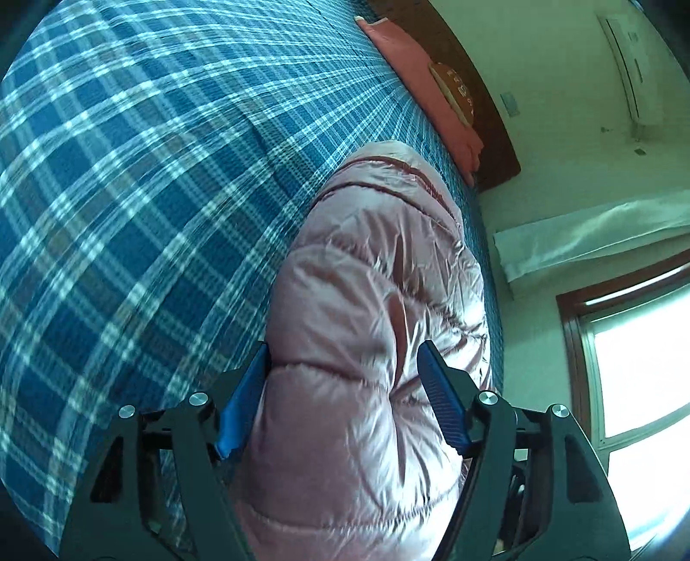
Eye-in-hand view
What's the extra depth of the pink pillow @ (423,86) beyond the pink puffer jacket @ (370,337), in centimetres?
Approx. 70.3 cm.
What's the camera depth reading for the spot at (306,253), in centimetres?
Approx. 11.7 cm.
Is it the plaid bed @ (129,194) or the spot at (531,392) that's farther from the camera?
The spot at (531,392).
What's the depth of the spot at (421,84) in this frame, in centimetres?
Approx. 80.2 cm.
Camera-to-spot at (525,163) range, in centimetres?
Approx. 138.0 cm.
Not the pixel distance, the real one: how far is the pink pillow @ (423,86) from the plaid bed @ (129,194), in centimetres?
Approx. 110.7 cm.
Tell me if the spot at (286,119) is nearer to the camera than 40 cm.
Yes.
